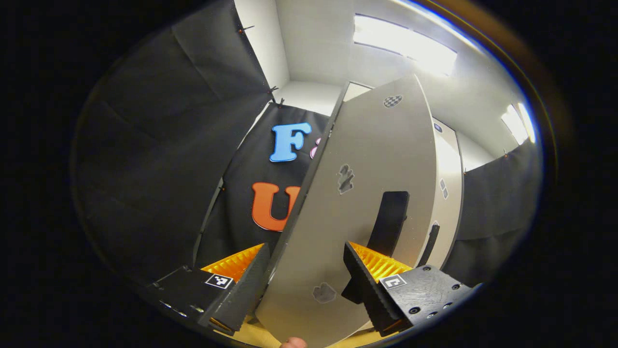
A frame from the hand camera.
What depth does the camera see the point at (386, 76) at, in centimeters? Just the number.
150.2
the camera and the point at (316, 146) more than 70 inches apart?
nope
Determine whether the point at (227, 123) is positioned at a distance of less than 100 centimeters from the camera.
yep
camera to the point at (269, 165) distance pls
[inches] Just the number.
39.5
